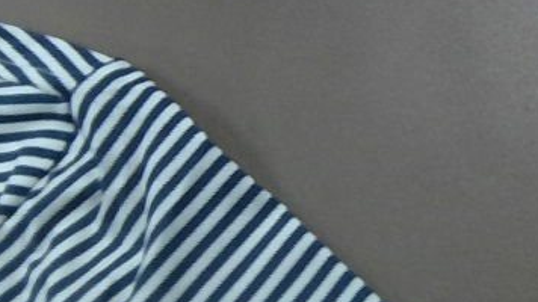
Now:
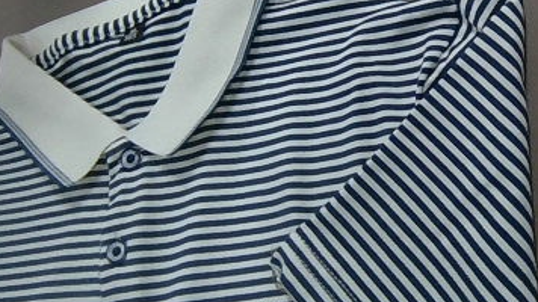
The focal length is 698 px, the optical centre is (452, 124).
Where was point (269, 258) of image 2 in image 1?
out of view
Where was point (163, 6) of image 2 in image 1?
out of view
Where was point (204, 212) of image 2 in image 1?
out of view
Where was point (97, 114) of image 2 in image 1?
out of view
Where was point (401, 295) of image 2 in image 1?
out of view
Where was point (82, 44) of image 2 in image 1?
out of view
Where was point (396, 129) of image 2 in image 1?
out of view
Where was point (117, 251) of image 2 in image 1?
out of view
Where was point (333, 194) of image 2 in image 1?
out of view
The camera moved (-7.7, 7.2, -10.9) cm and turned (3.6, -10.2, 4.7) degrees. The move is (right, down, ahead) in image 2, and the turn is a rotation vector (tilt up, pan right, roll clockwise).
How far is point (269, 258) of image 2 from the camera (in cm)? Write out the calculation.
In image 1: out of view, so can't triangulate
Depth ~ 33.1 cm
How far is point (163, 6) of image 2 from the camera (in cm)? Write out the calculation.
In image 1: out of view, so can't triangulate
Depth ~ 38.9 cm
